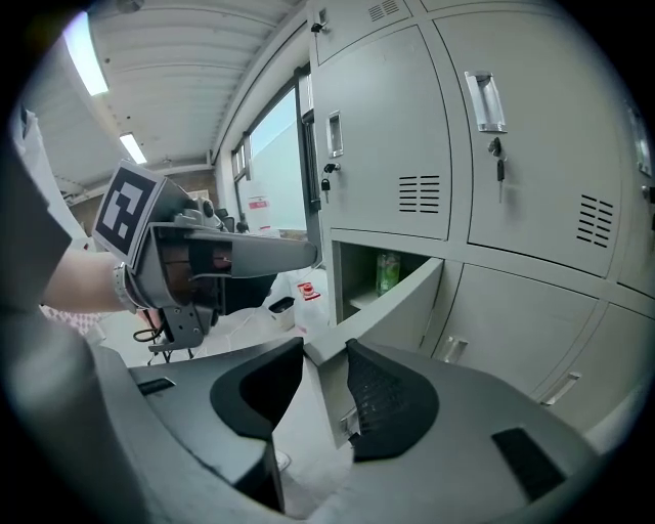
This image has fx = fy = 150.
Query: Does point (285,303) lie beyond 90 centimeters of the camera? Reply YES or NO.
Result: YES
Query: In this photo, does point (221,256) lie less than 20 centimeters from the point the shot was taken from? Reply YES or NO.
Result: YES
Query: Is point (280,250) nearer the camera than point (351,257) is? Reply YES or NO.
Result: YES
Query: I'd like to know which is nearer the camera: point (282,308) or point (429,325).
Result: point (429,325)
